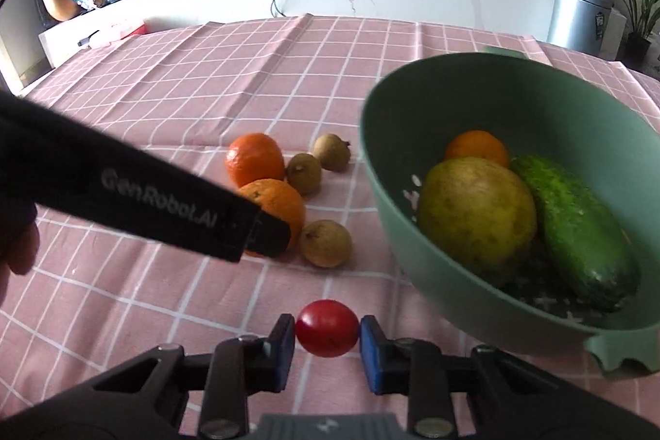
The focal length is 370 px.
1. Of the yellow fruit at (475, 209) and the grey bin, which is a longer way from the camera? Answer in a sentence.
The farther one is the grey bin.
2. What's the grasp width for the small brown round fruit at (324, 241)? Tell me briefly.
About 2.8 centimetres across.
